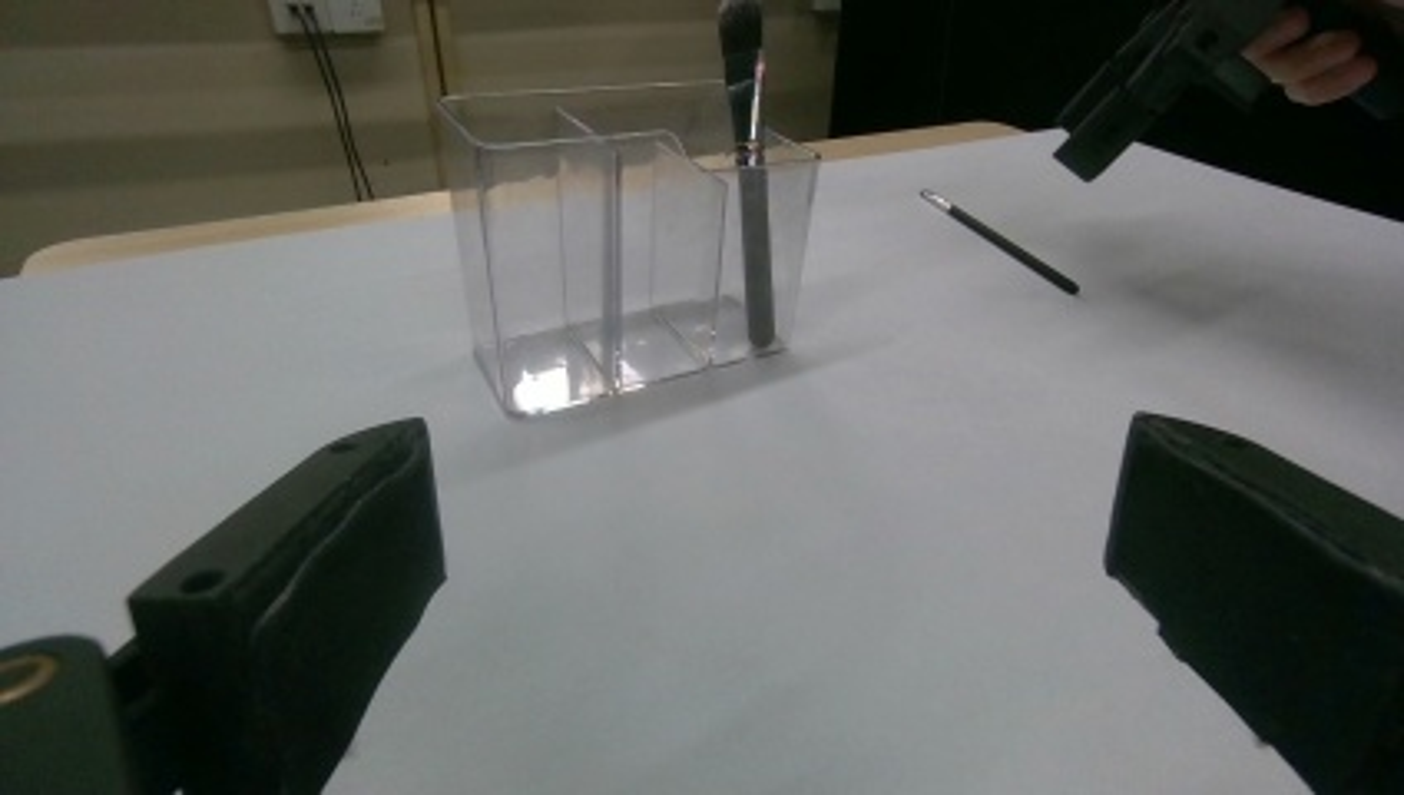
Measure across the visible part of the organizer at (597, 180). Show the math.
Physical size ≈ 11.5 cm
Edges: (625, 86), (648, 383)
Size in the image = √((648 − 625)² + (383 − 86)²) = 298 px
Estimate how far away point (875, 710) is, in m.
0.18
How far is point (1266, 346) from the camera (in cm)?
35.0
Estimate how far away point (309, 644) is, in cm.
6.4
